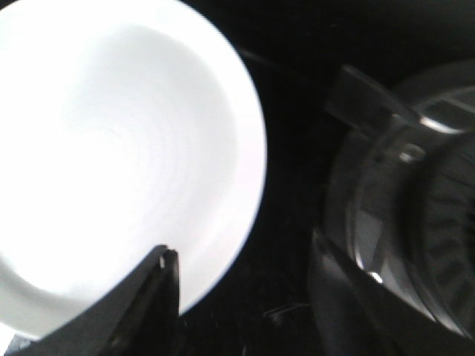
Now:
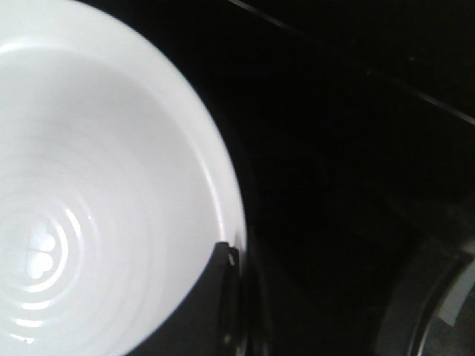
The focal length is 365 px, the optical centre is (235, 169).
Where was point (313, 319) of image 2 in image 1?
on the gripper
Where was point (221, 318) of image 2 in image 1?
on the gripper
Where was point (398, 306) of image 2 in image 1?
[340, 180]
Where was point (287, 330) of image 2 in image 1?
on the gripper
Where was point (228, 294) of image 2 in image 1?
on the gripper
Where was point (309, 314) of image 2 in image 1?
on the gripper
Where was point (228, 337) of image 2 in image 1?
on the gripper
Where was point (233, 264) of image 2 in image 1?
on the gripper
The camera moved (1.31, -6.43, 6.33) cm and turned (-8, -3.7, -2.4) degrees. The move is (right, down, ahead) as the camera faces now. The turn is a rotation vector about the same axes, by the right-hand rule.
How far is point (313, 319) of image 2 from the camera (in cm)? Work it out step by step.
Match in image 1: it moves with the camera, so can't triangulate
Depth ≈ 7.3 cm
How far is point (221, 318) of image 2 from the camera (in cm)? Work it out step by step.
Match in image 1: it moves with the camera, so can't triangulate
Depth ≈ 7.3 cm
